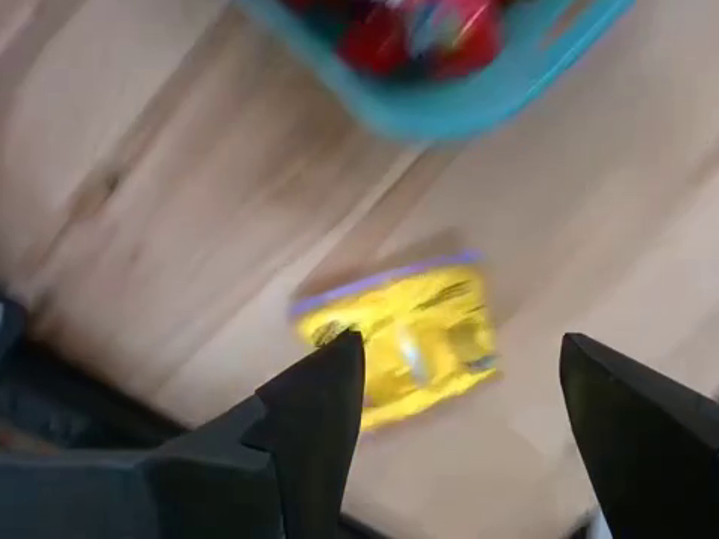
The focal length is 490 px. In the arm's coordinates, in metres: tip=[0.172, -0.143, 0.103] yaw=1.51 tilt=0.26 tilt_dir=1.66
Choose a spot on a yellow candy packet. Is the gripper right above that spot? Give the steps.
Yellow candy packet: pixel (415, 309)
Going straight down, the gripper lands at: (380, 239)
Offset right in the image ≈ 0.014 m
Offset up in the image ≈ -0.030 m
Image right, in the arm's axes = (cos(yaw), sin(yaw)) = (cos(1.51), sin(1.51)) = (0.061, 0.998)
Image up, in the arm's axes = (-sin(yaw), cos(yaw)) = (-0.998, 0.061)
Move = offset right · image right + offset up · image up = 0.014 · (0.061, 0.998) + (-0.030) · (-0.998, 0.061) = (0.031, 0.012) m
New position = tip + move = (0.172, -0.143) + (0.031, 0.012) = (0.203, -0.131) m
Distance to move = √(0.031² + 0.012²) = 0.033 m
Lined up (within 0.02 m)? 0.033 ≥ 0.02, so no
